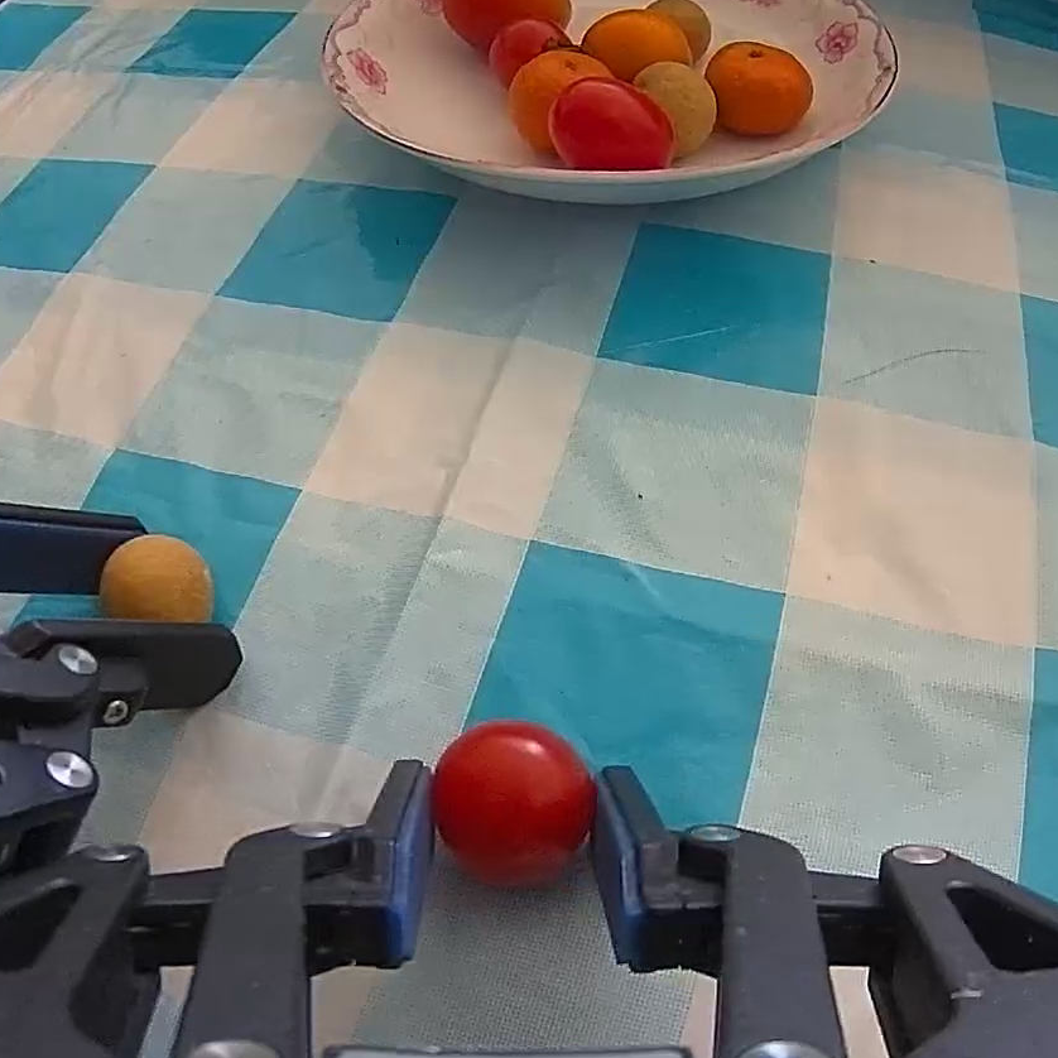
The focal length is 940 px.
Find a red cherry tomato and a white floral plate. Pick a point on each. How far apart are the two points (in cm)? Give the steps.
Red cherry tomato: at (514, 794), depth ~ 13.3 cm
White floral plate: at (409, 82), depth ~ 28.3 cm
Gap in the image plane ~ 19.7 cm
Depth gap = 28.3 - 13.3 = 15.0 cm
Distance = sqrt(gap in the image plane**2 + depth gap**2) = sqrt(19.7**2 + 15.0**2) = 24.8 cm
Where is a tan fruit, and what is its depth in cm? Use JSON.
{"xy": [676, 87], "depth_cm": 24.0}
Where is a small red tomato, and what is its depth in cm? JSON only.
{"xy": [606, 121], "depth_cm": 22.4}
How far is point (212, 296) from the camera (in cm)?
25.3
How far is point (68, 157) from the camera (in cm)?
29.6
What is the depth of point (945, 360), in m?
0.219
